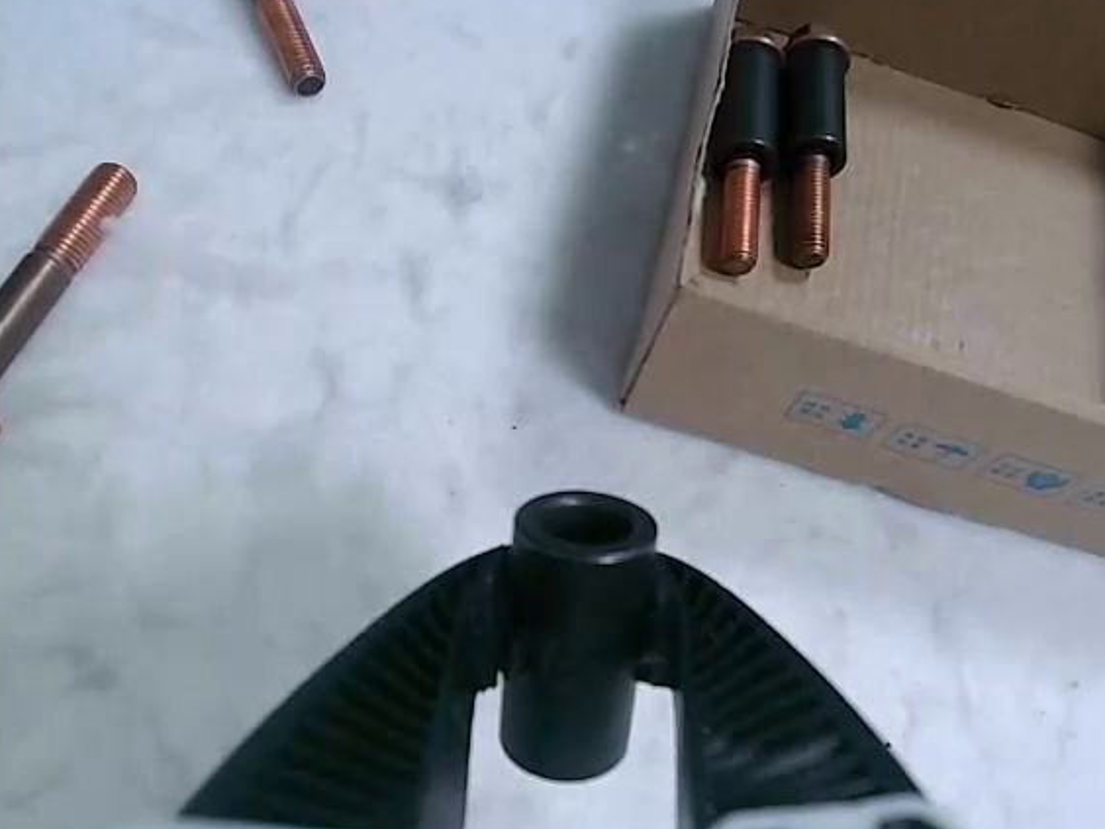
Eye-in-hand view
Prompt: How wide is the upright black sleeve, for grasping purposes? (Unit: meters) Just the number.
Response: 0.020

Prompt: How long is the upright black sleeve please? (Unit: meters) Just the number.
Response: 0.042

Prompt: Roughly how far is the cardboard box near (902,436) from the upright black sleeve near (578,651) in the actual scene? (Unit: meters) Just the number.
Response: 0.100

